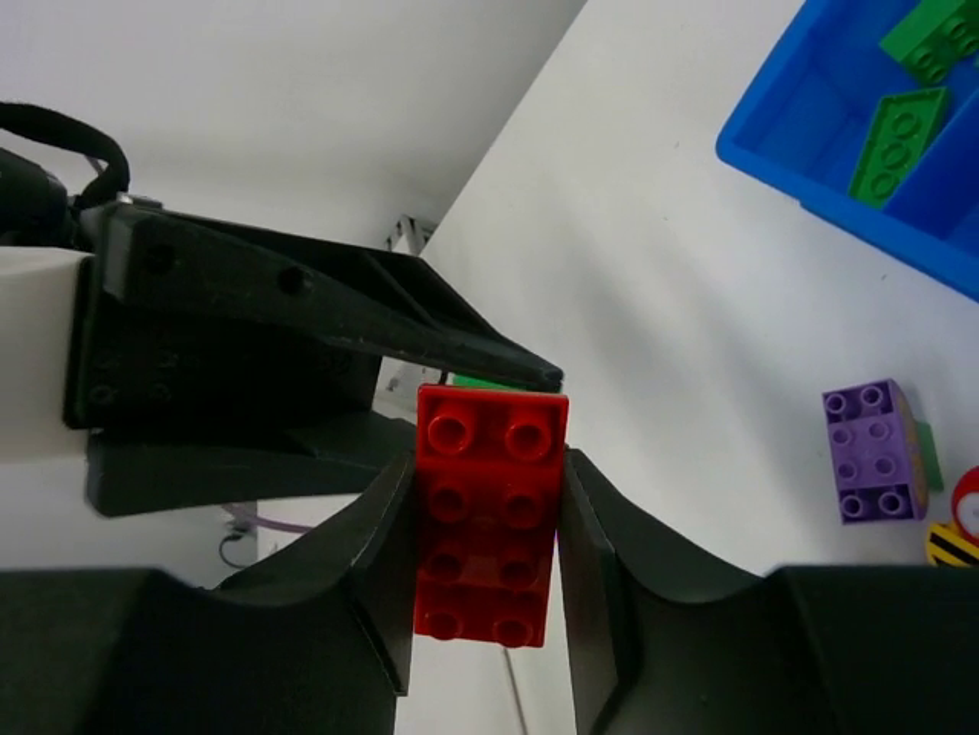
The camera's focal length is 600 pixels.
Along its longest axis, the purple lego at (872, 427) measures 6.0 centimetres.
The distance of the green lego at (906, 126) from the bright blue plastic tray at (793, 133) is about 5.5 centimetres.
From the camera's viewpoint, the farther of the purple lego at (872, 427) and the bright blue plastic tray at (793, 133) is the bright blue plastic tray.
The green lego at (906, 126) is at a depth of 31.3 centimetres.
